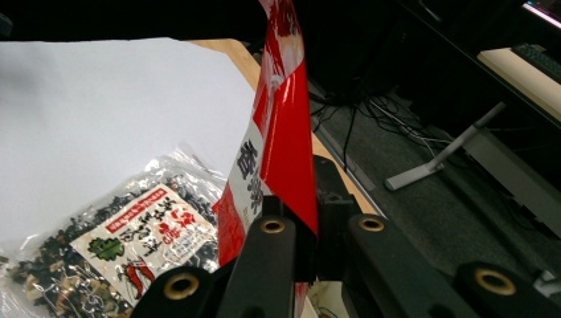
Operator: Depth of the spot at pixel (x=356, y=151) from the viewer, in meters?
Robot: Approx. 1.657 meters
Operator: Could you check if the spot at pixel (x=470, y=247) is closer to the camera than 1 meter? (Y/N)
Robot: N
